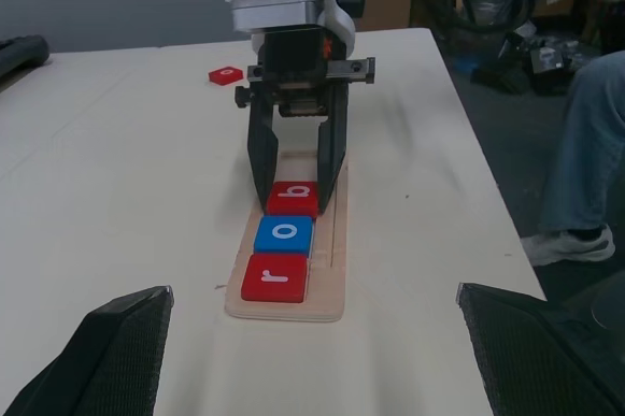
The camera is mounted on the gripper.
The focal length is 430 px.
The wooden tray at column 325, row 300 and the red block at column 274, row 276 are one inch apart.
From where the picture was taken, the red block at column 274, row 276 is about nine inches away.
